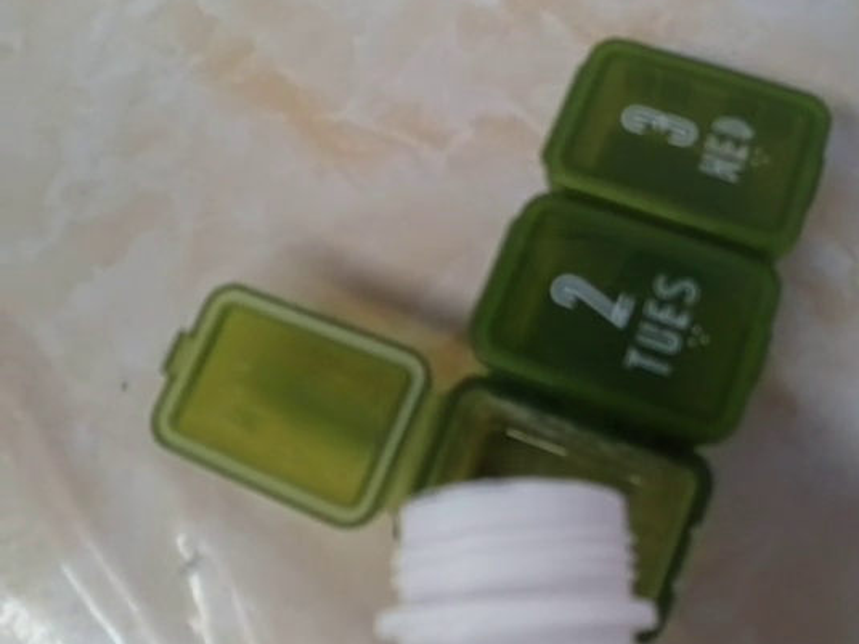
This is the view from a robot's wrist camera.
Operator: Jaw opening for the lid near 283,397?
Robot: 2.8 cm
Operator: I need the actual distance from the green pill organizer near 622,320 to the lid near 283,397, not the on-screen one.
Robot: 5.3 cm
